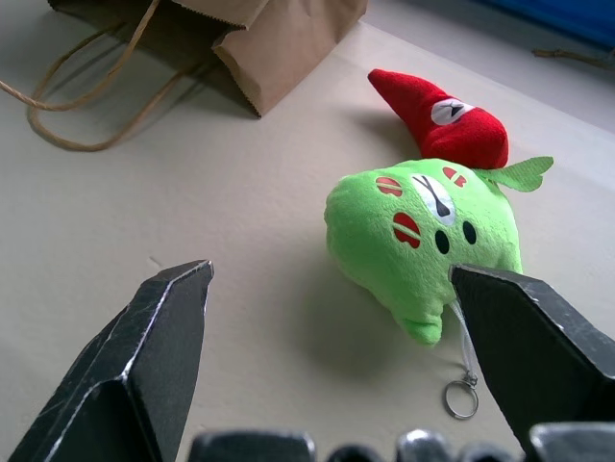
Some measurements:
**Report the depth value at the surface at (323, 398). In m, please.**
around 0.175 m

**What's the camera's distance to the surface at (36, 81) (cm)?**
around 27.3 cm

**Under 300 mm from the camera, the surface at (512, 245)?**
yes

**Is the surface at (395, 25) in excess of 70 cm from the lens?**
no

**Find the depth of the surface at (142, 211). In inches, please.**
around 8.9 in

